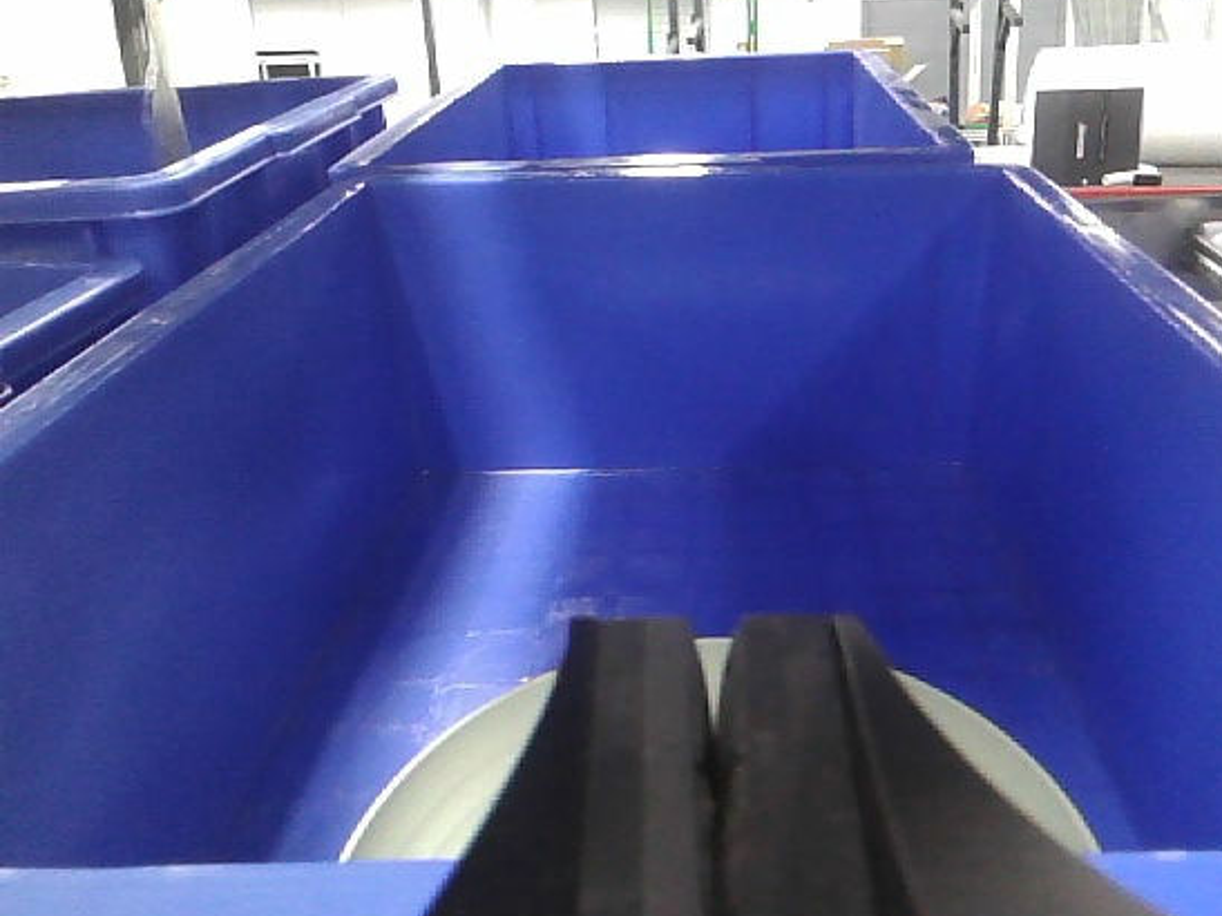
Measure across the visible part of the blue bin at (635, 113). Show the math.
Real size ≈ 33.2 cm
Endpoints: (408, 120), (928, 105)
Size in the image = √((928 − 408)² + (120 − 105)²) = 520 px
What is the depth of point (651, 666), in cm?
10.1
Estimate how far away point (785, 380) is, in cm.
60.0
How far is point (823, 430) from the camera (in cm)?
61.2
